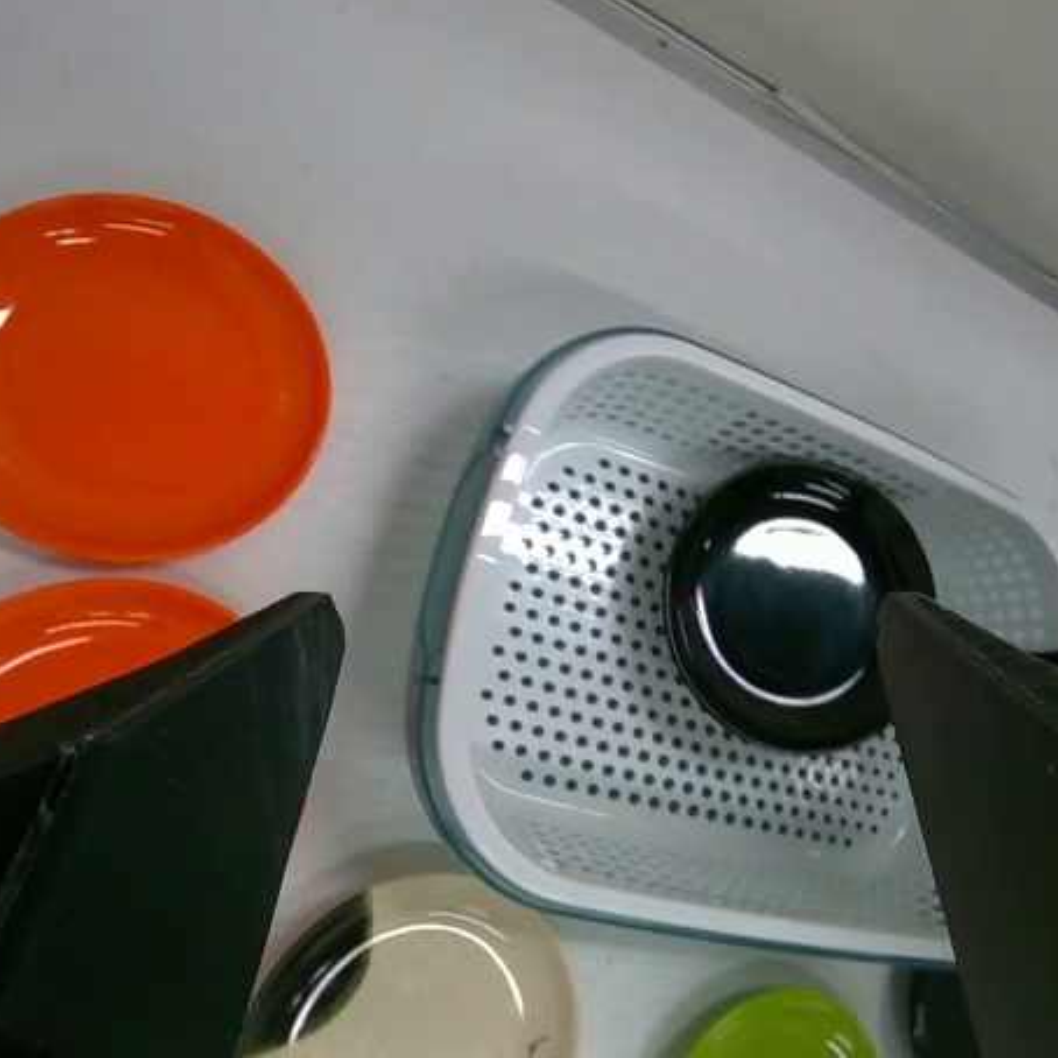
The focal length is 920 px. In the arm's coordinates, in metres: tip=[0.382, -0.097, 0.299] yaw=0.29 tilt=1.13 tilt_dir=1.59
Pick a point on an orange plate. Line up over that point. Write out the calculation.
Orange plate: at (117, 364)
Spot straight below the gripper: (309, 649)
Offset right in the image ~ -0.082 m
Offset up in the image ~ 0.115 m
Image right, in the arm's axes = (cos(yaw), sin(yaw)) = (cos(0.29), sin(0.29)) = (0.958, 0.286)
Image up, in the arm's axes = (-sin(yaw), cos(yaw)) = (-0.286, 0.958)
Move = offset right * image right + offset up * image up = -0.082 * (0.958, 0.286) + 0.115 * (-0.286, 0.958) = (-0.111, 0.087) m
Target = tip + move = (0.382, -0.097) + (-0.111, 0.087) = (0.271, -0.010) m
Length of the move = sqrt((-0.111)**2 + 0.087**2) = 0.141 m
Lined up to begin with (within 0.02 m)? 0.141 >= 0.02, so no
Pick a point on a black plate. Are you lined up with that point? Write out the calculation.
Black plate: at (786, 558)
Spot straight below the gripper: (309, 649)
Offset right in the image ~ 0.233 m
Offset up in the image ~ 0.047 m
Image right, in the arm's axes = (cos(yaw), sin(yaw)) = (cos(0.29), sin(0.29)) = (0.958, 0.286)
Image up, in the arm's axes = (-sin(yaw), cos(yaw)) = (-0.286, 0.958)
Move = offset right * image right + offset up * image up = 0.233 * (0.958, 0.286) + 0.047 * (-0.286, 0.958) = (0.210, 0.112) m
Target = tip + move = (0.382, -0.097) + (0.210, 0.112) = (0.592, 0.015) m
Length of the move = sqrt(0.210**2 + 0.112**2) = 0.238 m
Lined up (within 0.02 m)? 0.238 >= 0.02, so no
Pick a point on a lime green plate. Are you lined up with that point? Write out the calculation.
Lime green plate: at (786, 1021)
Spot straight below the gripper: (309, 649)
Offset right in the image ~ 0.250 m
Offset up in the image ~ -0.196 m
Image right, in the arm's axes = (cos(yaw), sin(yaw)) = (cos(0.29), sin(0.29)) = (0.958, 0.286)
Image up, in the arm's axes = (-sin(yaw), cos(yaw)) = (-0.286, 0.958)
Move = offset right * image right + offset up * image up = 0.250 * (0.958, 0.286) + (-0.196) * (-0.286, 0.958) = (0.296, -0.116) m
Target = tip + move = (0.382, -0.097) + (0.296, -0.116) = (0.678, -0.213) m
Length of the move = sqrt(0.296**2 + (-0.116)**2) = 0.318 m
Lined up (within 0.02 m)? 0.318 >= 0.02, so no
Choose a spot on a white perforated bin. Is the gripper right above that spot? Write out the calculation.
White perforated bin: at (579, 777)
Spot straight below the gripper: (309, 649)
Offset right in the image ~ 0.130 m
Offset up in the image ~ -0.062 m
Image right, in the arm's axes = (cos(yaw), sin(yaw)) = (cos(0.29), sin(0.29)) = (0.958, 0.286)
Image up, in the arm's axes = (-sin(yaw), cos(yaw)) = (-0.286, 0.958)
Move = offset right * image right + offset up * image up = 0.130 * (0.958, 0.286) + (-0.062) * (-0.286, 0.958) = (0.142, -0.022) m
Target = tip + move = (0.382, -0.097) + (0.142, -0.022) = (0.524, -0.119) m
Length of the move = sqrt(0.142**2 + (-0.022)**2) = 0.144 m
Lined up (within 0.02 m)? 0.144 >= 0.02, so no
